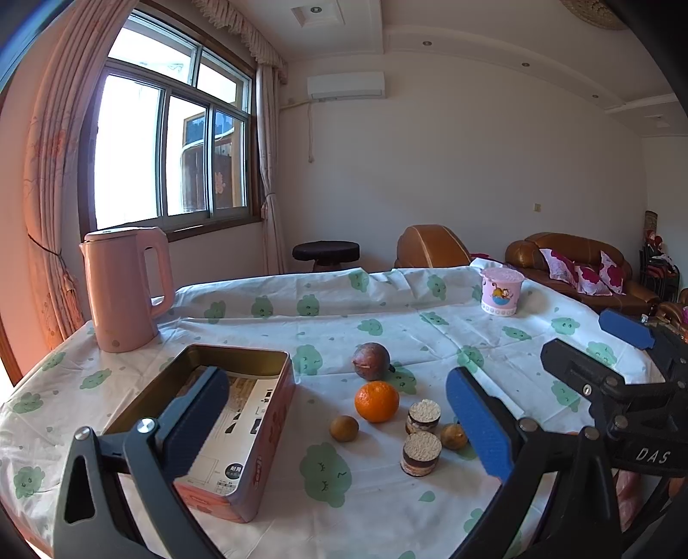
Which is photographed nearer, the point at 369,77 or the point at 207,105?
the point at 207,105

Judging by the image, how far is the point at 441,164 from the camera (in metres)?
2.240

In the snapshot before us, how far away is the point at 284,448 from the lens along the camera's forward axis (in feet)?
0.715

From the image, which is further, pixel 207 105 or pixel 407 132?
pixel 407 132

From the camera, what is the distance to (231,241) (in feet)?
6.301

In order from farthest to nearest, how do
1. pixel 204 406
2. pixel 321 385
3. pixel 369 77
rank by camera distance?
pixel 369 77 > pixel 321 385 > pixel 204 406

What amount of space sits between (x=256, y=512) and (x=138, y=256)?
0.437m

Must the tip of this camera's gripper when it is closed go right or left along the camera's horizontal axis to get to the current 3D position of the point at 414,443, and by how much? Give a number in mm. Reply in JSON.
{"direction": "right", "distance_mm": 66}

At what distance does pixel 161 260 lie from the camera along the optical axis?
40.3cm

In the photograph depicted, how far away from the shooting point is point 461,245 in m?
1.416

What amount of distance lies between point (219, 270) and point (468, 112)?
110.24 inches

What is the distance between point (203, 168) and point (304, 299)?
1.726m

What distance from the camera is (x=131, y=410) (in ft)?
0.615

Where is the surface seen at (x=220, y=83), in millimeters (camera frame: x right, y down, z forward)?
(-1036, -1878, 1606)

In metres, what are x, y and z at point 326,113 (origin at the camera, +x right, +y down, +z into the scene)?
(-0.108, -1.862, 2.243)

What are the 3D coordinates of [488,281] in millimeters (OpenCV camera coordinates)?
(314, -27, 481)

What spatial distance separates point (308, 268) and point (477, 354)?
2.330 metres

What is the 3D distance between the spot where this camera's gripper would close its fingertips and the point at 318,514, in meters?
0.137

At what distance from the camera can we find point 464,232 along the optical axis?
242.2 centimetres

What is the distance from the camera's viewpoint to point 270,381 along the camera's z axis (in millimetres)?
315

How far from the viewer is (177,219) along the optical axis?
1382mm

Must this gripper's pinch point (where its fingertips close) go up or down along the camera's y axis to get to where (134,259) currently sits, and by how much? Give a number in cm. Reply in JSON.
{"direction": "up", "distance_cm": 9.6}

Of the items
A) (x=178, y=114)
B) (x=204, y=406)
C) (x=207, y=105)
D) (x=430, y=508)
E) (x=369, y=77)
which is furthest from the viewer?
(x=369, y=77)

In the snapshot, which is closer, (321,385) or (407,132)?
(321,385)

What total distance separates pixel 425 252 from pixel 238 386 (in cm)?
133.8

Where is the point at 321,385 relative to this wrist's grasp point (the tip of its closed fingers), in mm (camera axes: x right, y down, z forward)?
(-18, 78, 181)

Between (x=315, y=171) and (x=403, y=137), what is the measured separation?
96.6cm
